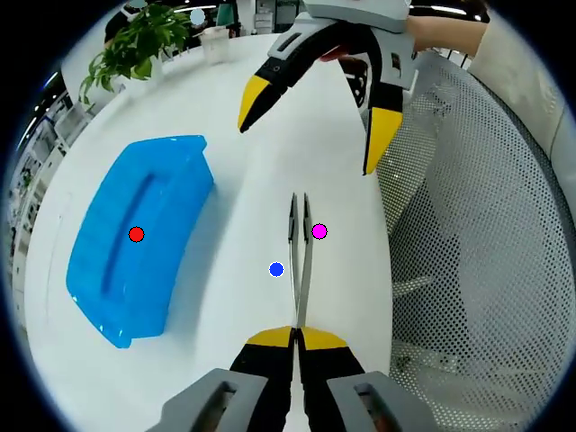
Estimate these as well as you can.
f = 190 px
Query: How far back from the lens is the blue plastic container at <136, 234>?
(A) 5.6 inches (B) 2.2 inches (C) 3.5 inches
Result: A
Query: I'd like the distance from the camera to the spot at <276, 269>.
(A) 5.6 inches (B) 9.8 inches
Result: A
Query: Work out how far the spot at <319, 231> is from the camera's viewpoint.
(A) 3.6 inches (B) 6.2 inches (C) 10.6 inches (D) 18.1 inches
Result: B
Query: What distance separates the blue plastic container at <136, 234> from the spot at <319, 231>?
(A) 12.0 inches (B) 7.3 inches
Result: B
